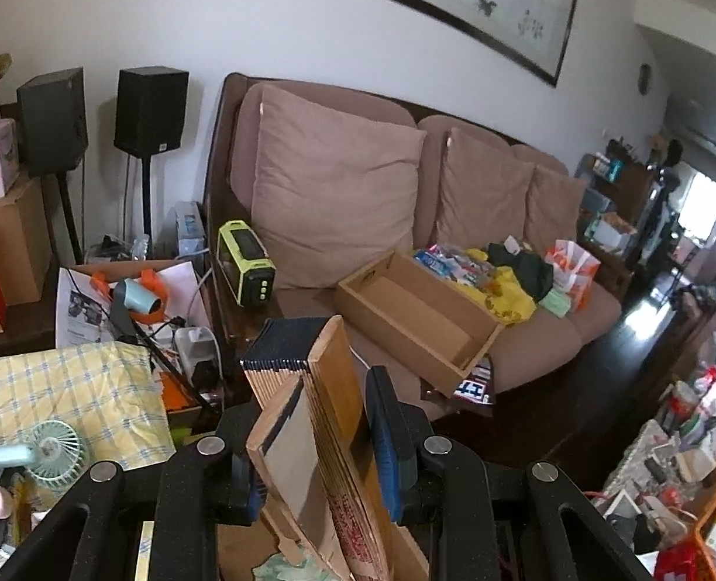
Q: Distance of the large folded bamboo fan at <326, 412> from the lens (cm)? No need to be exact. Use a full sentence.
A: The large folded bamboo fan at <326, 412> sits 10cm from the camera.
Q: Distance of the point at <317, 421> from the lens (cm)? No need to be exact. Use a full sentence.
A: The point at <317, 421> sits 10cm from the camera.
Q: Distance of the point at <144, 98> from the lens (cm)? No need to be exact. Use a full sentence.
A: The point at <144, 98> sits 66cm from the camera.
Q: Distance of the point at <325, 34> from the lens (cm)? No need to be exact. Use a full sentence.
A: The point at <325, 34> sits 95cm from the camera.
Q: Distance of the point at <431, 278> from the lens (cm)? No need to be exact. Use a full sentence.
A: The point at <431, 278> sits 95cm from the camera.
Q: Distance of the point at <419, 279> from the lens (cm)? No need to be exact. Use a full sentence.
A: The point at <419, 279> sits 97cm from the camera.
